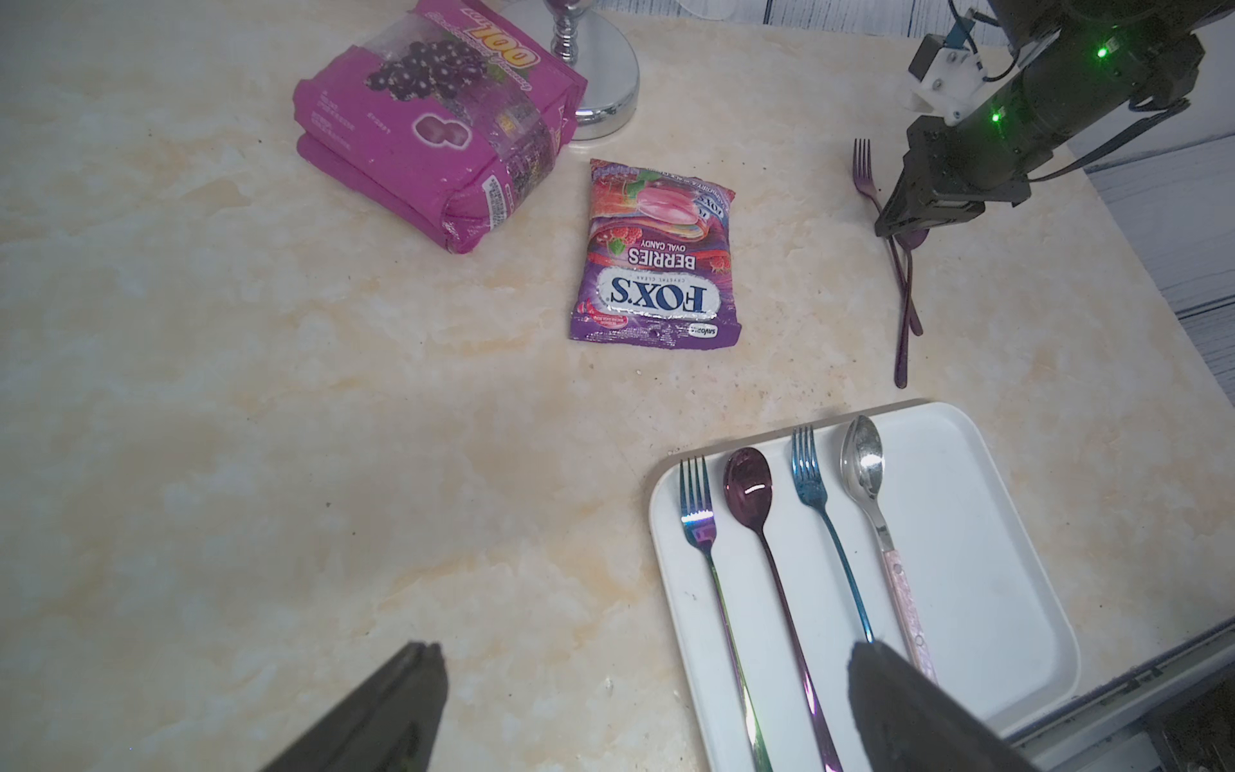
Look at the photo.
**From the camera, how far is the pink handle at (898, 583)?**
Approximately 31.1 centimetres

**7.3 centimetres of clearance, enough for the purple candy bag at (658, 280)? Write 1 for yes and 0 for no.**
0

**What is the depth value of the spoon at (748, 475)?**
Approximately 29.7 centimetres

